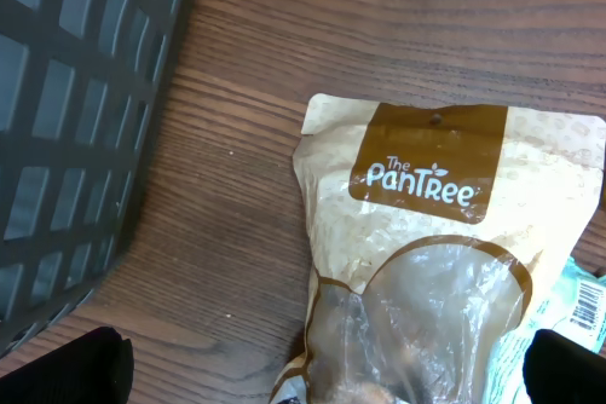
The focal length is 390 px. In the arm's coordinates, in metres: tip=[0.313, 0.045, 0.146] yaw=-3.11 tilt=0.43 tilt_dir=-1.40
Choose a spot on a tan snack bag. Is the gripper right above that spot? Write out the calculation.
Tan snack bag: at (451, 191)
Where the gripper would land: (327, 270)
Error right in the image ≈ 0.061 m
Error up in the image ≈ 0.041 m
Image right, in the arm's axes = (cos(yaw), sin(yaw)) = (cos(-3.11), sin(-3.11)) = (-1.000, -0.032)
Image up, in the arm's axes = (-sin(yaw), cos(yaw)) = (0.032, -1.000)
Move = error right × image right + error up × image up = 0.061 × (-1.000, -0.032) + 0.041 × (0.032, -1.000) = (-0.060, -0.043) m
Target = tip + move = (0.313, 0.045) + (-0.060, -0.043) = (0.253, 0.002) m
Distance to move = √((-0.060)² + (-0.043)²) = 0.074 m
Lined up (within 0.02 m)? 0.074 ≥ 0.02, so no
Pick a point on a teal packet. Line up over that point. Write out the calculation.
Teal packet: at (581, 309)
Where the gripper would land: (327, 270)
Error right in the image ≈ 0.140 m
Error up in the image ≈ -0.022 m
Image right, in the arm's axes = (cos(yaw), sin(yaw)) = (cos(-3.11), sin(-3.11)) = (-1.000, -0.032)
Image up, in the arm's axes = (-sin(yaw), cos(yaw)) = (0.032, -1.000)
Move = error right × image right + error up × image up = 0.140 × (-1.000, -0.032) + (-0.022) × (0.032, -1.000) = (-0.141, 0.018) m
Target = tip + move = (0.313, 0.045) + (-0.141, 0.018) = (0.172, 0.063) m
Distance to move = √((-0.141)² + 0.018²) = 0.142 m
Lined up already (within 0.02 m)? 0.142 ≥ 0.02, so no
